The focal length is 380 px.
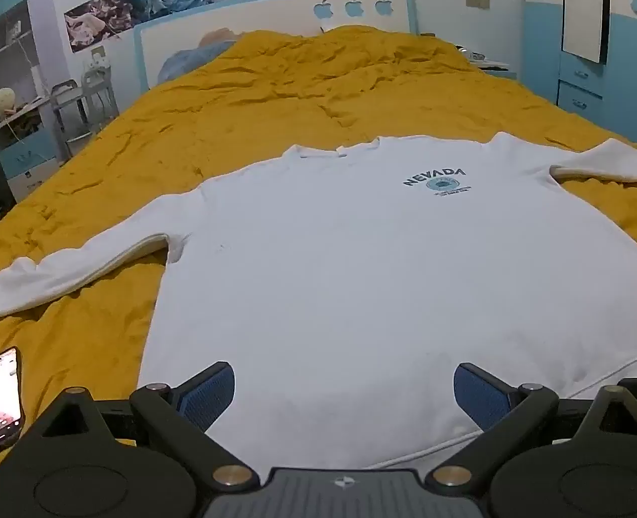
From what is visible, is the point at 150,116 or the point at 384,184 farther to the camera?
the point at 150,116

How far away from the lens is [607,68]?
3.956 ft

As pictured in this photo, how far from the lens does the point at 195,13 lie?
1.653m

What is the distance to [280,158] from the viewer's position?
2.121 ft

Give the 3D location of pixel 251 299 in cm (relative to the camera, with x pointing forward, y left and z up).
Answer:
(32.4, 5.9, -3.5)

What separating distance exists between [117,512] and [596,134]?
37.00 inches

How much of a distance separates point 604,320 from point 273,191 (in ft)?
1.478

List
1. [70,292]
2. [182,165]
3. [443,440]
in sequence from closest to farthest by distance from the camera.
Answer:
1. [443,440]
2. [70,292]
3. [182,165]

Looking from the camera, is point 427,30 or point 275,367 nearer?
point 275,367

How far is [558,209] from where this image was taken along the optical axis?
0.386 m

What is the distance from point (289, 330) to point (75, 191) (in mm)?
724

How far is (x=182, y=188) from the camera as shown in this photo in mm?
606

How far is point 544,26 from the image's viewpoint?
1.571m

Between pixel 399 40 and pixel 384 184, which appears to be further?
pixel 399 40

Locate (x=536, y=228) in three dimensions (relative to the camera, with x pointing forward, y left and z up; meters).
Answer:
(0.361, -0.240, 0.036)

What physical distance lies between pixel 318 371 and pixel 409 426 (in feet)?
0.237

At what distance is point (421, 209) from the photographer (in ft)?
1.432

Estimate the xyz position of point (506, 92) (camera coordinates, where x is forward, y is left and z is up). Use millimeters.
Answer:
(944, -556, 511)

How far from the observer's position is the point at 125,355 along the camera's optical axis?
0.984 ft

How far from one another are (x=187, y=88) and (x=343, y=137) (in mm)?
888

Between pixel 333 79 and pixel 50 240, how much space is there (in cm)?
105.6

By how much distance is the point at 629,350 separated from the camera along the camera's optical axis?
216 millimetres

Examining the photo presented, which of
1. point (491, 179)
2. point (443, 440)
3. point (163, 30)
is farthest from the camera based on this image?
point (163, 30)
